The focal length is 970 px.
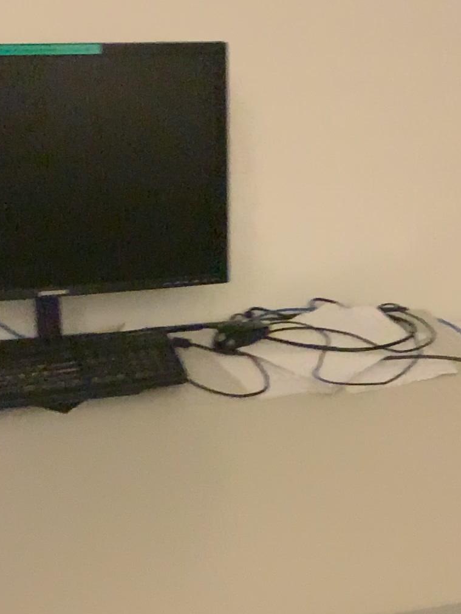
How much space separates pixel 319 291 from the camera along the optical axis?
6.25ft

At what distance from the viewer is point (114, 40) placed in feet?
5.23

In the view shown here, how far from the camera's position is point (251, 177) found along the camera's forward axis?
1.79m

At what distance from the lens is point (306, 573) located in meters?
1.10

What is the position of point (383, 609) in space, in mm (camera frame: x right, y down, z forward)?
(169, 334, 1051)

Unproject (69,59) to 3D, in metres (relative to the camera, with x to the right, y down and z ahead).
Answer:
(-0.23, -0.35, 1.39)

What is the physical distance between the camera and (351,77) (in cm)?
176

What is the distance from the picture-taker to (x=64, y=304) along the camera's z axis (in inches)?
69.8

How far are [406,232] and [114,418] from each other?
0.77 meters

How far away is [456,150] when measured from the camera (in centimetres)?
187

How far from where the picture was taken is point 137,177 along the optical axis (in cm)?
146

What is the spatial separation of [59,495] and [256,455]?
0.28 m

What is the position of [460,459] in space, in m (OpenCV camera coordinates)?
(0.32, 0.21, 1.34)

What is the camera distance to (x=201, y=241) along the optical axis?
4.97 feet
